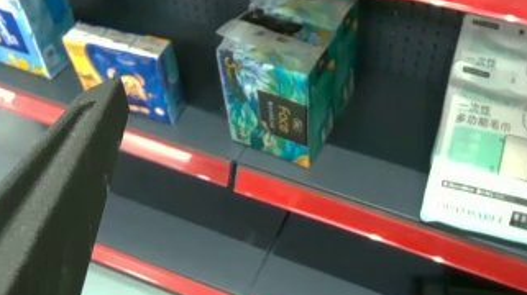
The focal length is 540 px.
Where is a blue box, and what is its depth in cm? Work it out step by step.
Pixel: (109, 53)
Endpoints: (73, 64), (179, 83)
Span in pixels = √((179 − 73)² + (83 − 64)²) = 108 px
True span ≈ 15.2 cm
Depth = focal length × true span / span in pixels = 540 × 15.2 / 108 = 76.0 cm
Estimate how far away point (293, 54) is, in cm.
65.2
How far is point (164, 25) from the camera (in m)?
0.940
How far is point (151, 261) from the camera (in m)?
1.006
